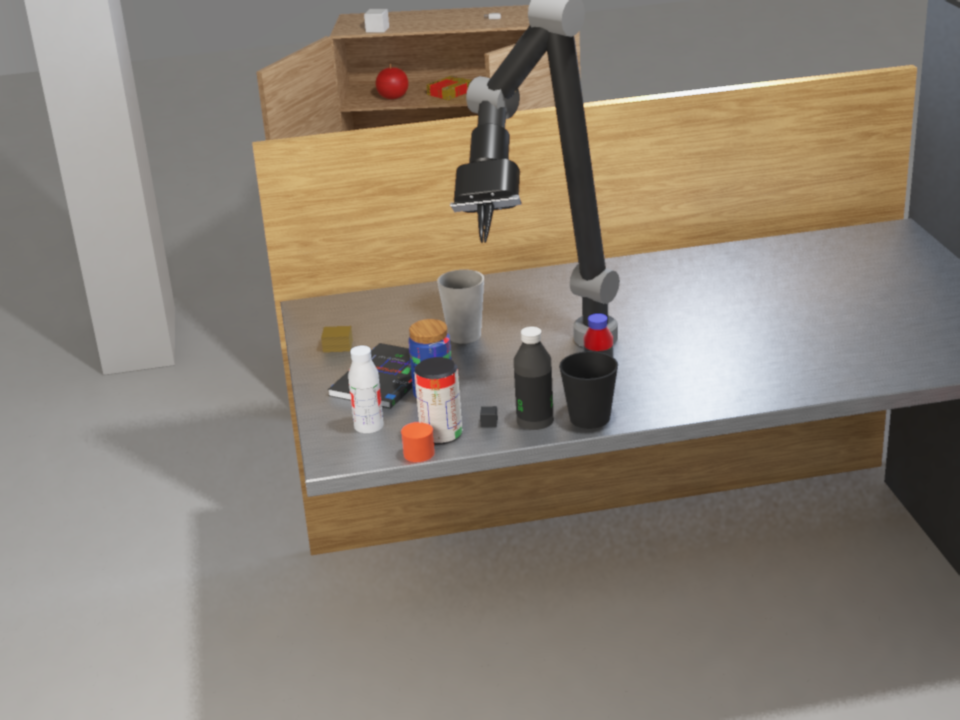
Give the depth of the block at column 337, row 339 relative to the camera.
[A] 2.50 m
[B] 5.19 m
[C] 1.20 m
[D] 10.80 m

A

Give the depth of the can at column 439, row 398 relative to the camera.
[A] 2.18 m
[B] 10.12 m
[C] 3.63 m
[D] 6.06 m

A

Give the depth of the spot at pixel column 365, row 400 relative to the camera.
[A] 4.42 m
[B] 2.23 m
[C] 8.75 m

B

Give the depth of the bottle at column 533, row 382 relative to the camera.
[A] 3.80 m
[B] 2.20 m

B

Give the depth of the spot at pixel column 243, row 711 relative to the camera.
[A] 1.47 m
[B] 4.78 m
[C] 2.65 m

C

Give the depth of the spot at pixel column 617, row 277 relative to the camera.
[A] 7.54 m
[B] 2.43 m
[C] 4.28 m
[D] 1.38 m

B

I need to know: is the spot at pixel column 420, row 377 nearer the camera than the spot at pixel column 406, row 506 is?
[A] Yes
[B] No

A

